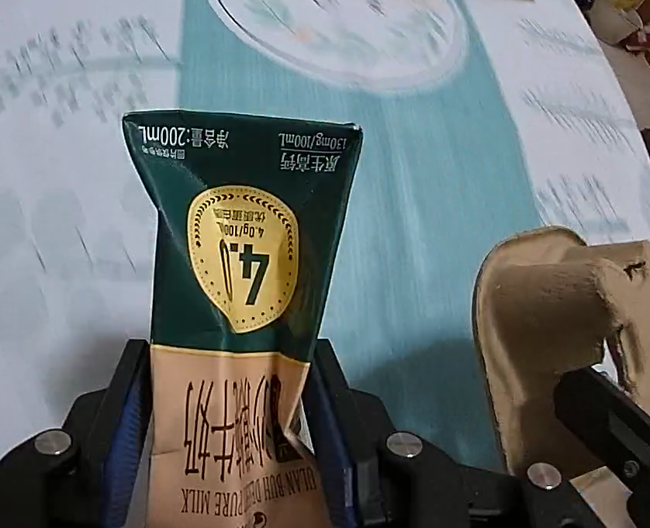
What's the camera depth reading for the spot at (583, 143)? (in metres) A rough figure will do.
0.33 m
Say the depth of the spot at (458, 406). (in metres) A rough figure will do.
0.23 m
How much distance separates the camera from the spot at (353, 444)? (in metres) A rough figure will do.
0.08 m
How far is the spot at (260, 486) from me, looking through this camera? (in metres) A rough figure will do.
0.09 m
